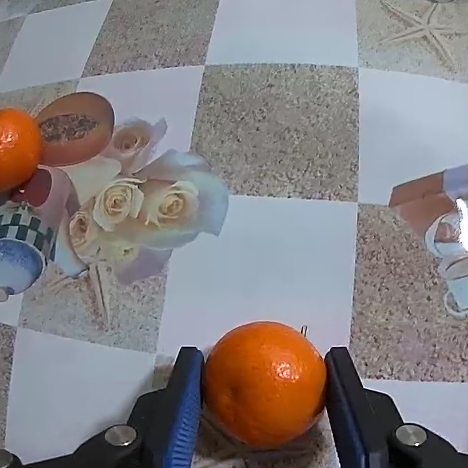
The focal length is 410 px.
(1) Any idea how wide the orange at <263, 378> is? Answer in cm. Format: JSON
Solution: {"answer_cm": 3.4}
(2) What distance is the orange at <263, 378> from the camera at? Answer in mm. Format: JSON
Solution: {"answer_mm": 103}
